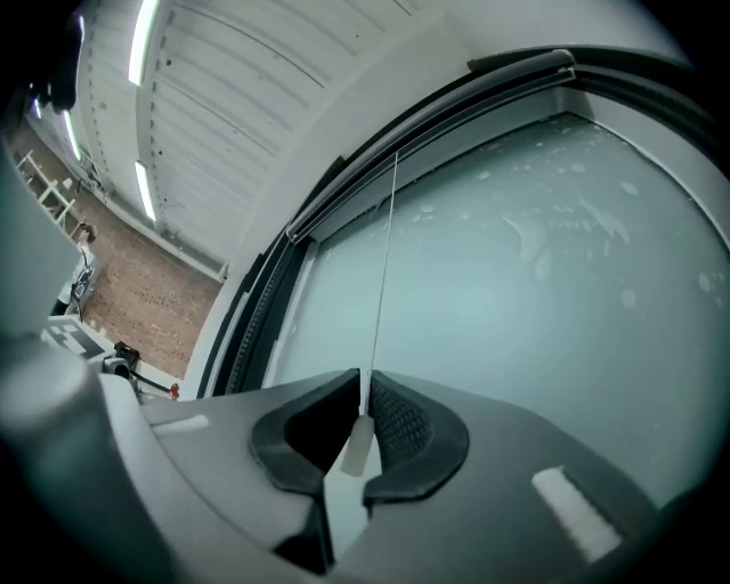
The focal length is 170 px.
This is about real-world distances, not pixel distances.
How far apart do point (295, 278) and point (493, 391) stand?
0.67 m

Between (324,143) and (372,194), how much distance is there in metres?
0.99

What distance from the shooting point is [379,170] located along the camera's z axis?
1.450ft

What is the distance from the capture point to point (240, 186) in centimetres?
143.0

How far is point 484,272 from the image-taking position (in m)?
0.20

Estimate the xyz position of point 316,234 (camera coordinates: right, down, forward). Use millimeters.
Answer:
(-183, -198, 675)

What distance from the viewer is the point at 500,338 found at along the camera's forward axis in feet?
0.49

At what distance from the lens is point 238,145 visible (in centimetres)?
106.1

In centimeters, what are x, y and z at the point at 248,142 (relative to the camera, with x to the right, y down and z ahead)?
(-95.8, -119.1, 104.8)

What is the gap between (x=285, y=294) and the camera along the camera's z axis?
2.009 feet

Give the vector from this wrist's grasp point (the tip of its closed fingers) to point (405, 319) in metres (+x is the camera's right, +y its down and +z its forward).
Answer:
(0.073, 0.002, 0.144)

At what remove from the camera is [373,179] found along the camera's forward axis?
464 millimetres

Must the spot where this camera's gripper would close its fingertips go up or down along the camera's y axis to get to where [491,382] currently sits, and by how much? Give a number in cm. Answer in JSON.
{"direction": "down", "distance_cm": 4.7}

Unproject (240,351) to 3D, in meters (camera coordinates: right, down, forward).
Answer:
(-0.385, 0.219, 0.460)

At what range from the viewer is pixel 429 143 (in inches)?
13.61

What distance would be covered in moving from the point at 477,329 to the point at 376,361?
0.15 meters

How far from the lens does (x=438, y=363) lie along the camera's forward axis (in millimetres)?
185

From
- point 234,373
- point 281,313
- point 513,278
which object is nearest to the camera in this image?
point 513,278

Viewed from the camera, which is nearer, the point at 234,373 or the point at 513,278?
the point at 513,278

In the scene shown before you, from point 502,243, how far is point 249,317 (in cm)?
68.8

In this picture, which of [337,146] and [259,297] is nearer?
[259,297]

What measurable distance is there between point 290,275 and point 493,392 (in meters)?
0.67

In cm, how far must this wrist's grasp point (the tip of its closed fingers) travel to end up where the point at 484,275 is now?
19.6

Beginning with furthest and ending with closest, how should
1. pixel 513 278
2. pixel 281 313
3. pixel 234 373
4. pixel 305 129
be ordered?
pixel 305 129, pixel 281 313, pixel 234 373, pixel 513 278

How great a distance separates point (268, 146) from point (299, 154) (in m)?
0.30

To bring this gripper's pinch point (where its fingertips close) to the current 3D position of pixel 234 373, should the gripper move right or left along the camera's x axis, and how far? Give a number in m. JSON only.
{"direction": "left", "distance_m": 0.386}
